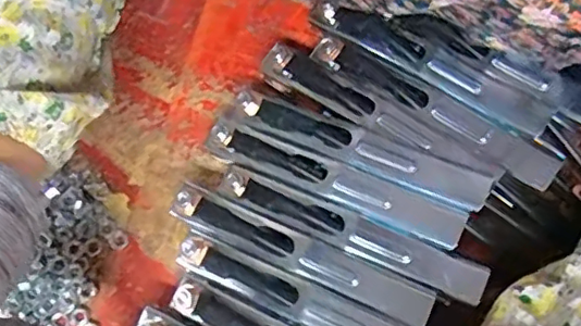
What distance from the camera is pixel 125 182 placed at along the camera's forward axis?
42.4 cm

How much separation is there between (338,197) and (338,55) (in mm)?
96

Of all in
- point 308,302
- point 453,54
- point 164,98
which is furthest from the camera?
point 164,98

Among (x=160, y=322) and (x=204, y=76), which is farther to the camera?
(x=204, y=76)

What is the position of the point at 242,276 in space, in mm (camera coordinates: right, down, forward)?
(-28, 66, 358)

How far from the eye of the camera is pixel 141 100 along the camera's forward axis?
43.4 centimetres

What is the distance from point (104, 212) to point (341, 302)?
17.5 centimetres

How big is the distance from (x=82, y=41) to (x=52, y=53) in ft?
0.097

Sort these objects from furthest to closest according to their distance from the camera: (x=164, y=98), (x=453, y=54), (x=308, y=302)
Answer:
(x=164, y=98) → (x=453, y=54) → (x=308, y=302)

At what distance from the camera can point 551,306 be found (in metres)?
0.313

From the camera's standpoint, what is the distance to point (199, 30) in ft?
1.471

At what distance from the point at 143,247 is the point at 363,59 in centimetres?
19.1

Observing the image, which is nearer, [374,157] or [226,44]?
[374,157]

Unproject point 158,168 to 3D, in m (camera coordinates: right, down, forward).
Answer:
(-0.092, 0.004, 0.426)

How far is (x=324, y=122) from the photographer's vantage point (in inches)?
14.77

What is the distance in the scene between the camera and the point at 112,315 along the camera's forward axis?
403 mm

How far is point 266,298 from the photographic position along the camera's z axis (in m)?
0.351

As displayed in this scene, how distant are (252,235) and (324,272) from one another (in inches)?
1.84

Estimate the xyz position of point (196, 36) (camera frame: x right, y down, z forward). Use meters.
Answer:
(-0.069, -0.092, 0.447)

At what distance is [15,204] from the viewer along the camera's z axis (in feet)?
0.855

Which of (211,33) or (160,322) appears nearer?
(160,322)

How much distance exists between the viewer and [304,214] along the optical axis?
1.210 feet

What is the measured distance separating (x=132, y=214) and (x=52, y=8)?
0.163m
